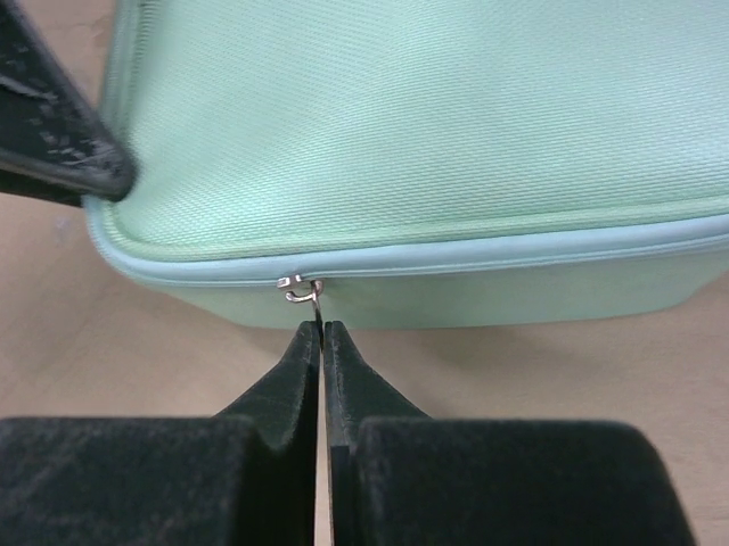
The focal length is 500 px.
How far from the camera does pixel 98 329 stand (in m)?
0.241

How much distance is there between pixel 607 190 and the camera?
0.401ft

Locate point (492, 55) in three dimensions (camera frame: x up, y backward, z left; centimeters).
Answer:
(6.0, -13.9, -3.5)

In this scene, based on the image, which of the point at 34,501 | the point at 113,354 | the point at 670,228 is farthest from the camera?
the point at 113,354

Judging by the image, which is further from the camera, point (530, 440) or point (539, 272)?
point (539, 272)

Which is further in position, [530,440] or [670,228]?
[670,228]

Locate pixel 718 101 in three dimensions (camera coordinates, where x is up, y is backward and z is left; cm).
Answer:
(4.1, -12.5, -8.5)

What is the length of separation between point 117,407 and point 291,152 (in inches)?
6.41

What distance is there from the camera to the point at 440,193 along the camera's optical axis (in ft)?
0.425

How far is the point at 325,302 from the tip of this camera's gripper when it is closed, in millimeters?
17

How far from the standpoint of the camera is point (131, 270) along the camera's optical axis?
0.145 meters

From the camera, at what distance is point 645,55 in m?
0.132

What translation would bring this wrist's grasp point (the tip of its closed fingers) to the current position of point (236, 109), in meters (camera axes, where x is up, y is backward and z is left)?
(0.069, -0.004, 0.028)

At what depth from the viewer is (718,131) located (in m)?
0.122

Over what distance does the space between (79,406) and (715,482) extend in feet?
0.882

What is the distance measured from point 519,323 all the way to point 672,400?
60 mm

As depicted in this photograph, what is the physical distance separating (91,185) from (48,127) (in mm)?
21

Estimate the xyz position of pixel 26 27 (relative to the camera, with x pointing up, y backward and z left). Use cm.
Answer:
(7.5, -14.3, 10.3)

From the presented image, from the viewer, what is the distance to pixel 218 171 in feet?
0.484

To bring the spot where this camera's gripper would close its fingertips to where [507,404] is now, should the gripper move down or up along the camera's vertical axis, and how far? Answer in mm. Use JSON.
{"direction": "down", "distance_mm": 34}

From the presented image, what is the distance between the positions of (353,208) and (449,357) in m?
0.099

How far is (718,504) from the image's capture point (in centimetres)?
17.8

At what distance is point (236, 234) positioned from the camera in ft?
0.456

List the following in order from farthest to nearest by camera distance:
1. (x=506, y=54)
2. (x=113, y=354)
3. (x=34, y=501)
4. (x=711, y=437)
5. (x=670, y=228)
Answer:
(x=113, y=354) > (x=711, y=437) > (x=506, y=54) > (x=670, y=228) > (x=34, y=501)

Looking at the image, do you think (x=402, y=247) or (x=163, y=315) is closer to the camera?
(x=402, y=247)

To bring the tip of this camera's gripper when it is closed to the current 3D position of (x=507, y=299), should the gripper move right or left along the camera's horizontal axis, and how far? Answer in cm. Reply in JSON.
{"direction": "right", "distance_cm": 6.0}

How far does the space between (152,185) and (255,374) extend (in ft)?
0.334
